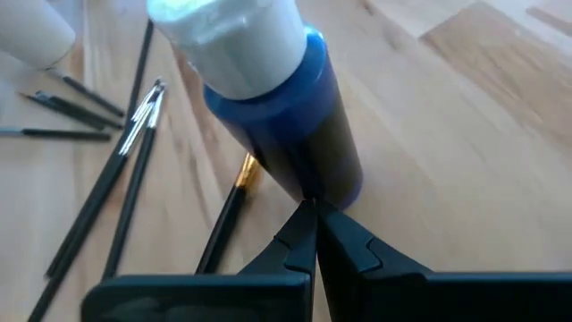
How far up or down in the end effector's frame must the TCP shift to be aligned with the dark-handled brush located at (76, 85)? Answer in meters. 0.029 m up.
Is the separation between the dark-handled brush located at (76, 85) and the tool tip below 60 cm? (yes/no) Yes.
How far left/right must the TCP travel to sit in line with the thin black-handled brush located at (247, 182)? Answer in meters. 0.033 m to the left.
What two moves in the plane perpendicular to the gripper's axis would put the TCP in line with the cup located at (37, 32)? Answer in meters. 0.250 m to the left, 0.073 m up.
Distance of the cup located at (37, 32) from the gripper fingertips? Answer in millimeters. 328 mm.
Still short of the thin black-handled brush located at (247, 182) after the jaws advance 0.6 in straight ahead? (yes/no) Yes.
